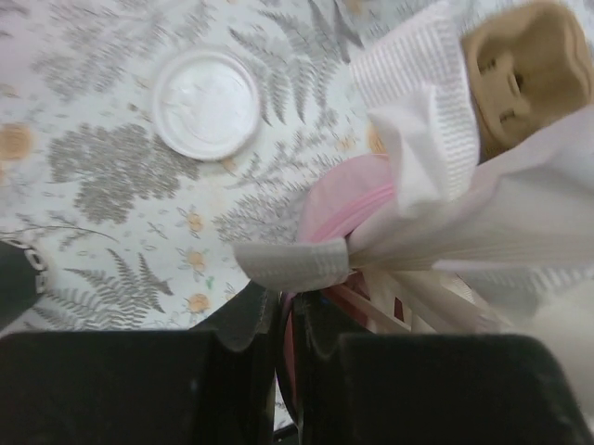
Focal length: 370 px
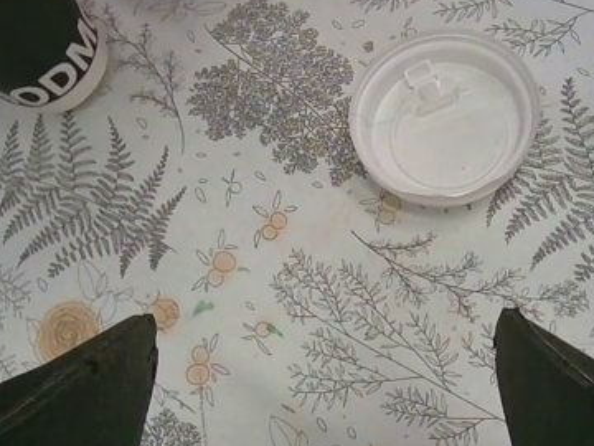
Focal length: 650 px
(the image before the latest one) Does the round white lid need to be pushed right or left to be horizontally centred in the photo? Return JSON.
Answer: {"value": "right"}
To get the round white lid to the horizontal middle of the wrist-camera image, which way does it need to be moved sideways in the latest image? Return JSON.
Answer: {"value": "left"}
